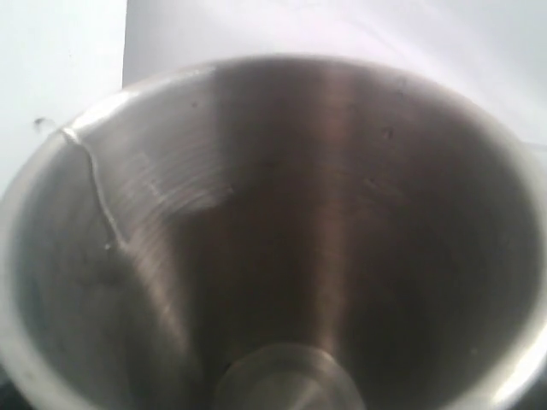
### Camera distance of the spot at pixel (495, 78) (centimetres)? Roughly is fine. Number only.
50

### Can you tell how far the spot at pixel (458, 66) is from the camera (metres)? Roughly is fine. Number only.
0.50

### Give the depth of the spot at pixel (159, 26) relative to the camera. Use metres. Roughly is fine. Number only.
0.47

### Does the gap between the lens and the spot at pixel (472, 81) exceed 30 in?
no

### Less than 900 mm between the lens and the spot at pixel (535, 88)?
yes

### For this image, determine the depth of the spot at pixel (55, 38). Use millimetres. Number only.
327

